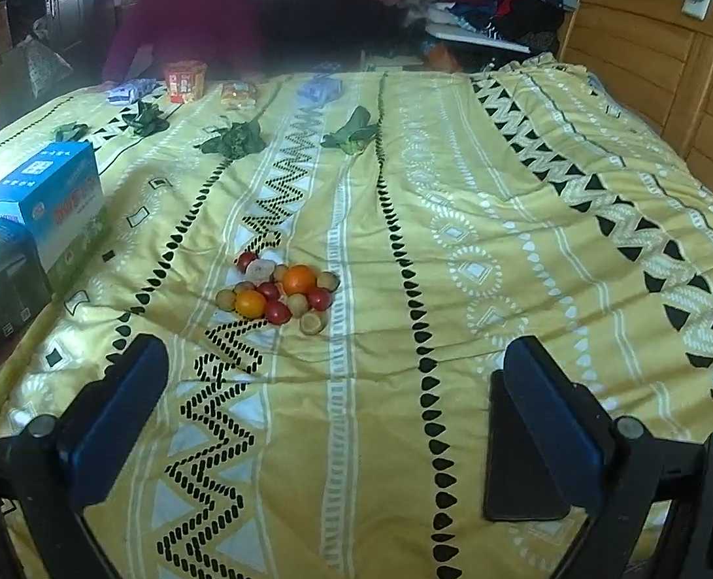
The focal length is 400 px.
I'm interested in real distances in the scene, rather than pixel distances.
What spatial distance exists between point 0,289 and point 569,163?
86.6 centimetres

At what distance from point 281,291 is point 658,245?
1.692 ft

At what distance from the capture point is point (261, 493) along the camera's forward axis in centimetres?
27.2

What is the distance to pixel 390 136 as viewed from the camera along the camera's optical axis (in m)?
0.847

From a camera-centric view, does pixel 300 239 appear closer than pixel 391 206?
Yes

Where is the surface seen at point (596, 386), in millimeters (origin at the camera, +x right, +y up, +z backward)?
(247, -108, -354)

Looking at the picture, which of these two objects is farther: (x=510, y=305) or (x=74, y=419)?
(x=510, y=305)

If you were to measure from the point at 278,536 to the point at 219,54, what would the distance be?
1521 millimetres

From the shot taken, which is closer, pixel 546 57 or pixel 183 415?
pixel 183 415

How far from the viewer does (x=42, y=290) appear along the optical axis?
0.350 metres

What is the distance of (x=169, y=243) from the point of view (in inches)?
20.11

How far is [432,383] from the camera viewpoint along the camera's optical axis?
378 millimetres

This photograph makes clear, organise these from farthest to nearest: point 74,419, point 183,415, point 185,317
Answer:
point 185,317, point 183,415, point 74,419

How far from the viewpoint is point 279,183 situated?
668 mm

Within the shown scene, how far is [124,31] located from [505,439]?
5.458 ft

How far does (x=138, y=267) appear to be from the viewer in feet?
1.532

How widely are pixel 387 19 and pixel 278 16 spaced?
434 millimetres

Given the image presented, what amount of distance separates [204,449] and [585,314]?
41.5 cm

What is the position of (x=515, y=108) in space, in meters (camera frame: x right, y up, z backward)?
(0.408, 0.437, -0.874)

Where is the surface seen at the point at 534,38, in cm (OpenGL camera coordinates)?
(66.9, 87.2, -113.8)

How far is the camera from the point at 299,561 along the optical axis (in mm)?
240

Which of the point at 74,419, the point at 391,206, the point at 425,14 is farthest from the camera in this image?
the point at 425,14

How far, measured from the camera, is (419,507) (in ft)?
0.937
